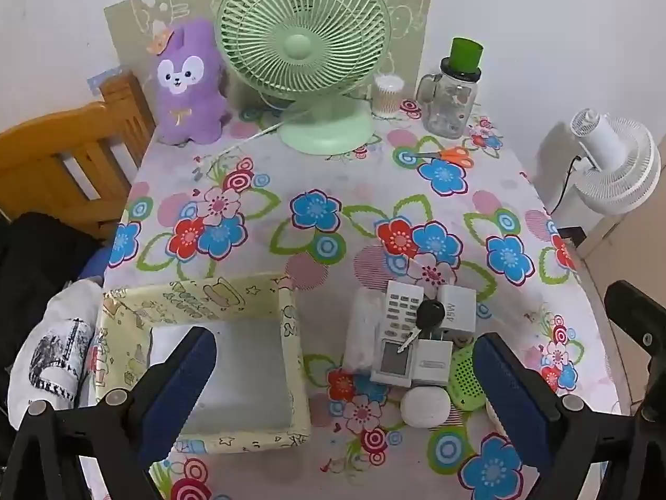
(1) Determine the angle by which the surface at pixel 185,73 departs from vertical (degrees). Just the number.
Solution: 33
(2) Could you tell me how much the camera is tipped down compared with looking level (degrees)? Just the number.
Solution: 58
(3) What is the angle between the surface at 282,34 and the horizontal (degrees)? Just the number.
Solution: 88
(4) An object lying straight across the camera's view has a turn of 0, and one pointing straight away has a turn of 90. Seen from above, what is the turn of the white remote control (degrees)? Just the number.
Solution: 77
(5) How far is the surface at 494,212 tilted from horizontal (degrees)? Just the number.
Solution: 0
